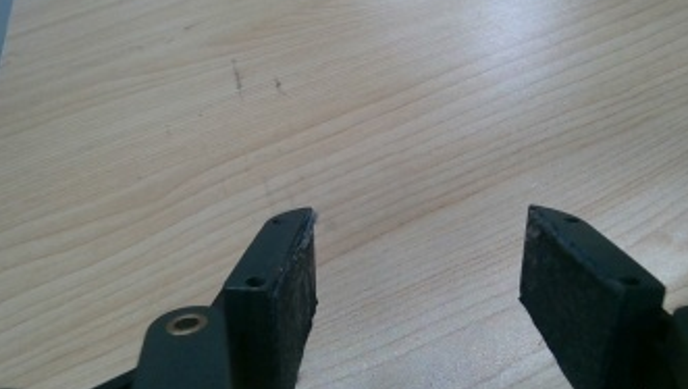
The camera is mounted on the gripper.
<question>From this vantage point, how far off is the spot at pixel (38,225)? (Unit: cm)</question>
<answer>Approximately 22.4 centimetres.</answer>
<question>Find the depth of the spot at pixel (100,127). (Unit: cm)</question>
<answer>Depth: 26.1 centimetres.</answer>
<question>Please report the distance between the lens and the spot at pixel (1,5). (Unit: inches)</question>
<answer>I'd estimate 48.5 inches.</answer>
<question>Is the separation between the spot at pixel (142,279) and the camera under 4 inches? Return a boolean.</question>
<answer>false</answer>
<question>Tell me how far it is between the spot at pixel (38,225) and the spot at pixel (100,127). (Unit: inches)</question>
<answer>Just about 2.6 inches.</answer>
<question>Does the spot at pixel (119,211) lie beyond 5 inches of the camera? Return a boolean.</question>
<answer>true</answer>
